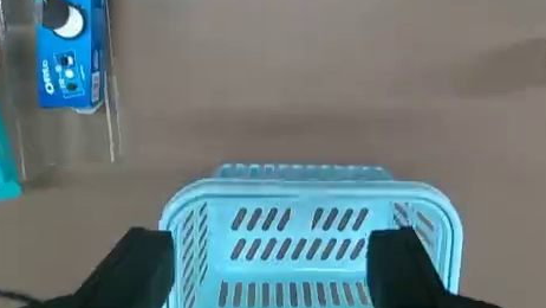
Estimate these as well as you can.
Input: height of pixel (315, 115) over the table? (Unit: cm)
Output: approximately 0.0 cm
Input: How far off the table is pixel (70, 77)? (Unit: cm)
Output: approximately 8.5 cm
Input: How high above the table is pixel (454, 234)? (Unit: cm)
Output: approximately 17.7 cm
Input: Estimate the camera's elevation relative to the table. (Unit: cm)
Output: approximately 62.0 cm
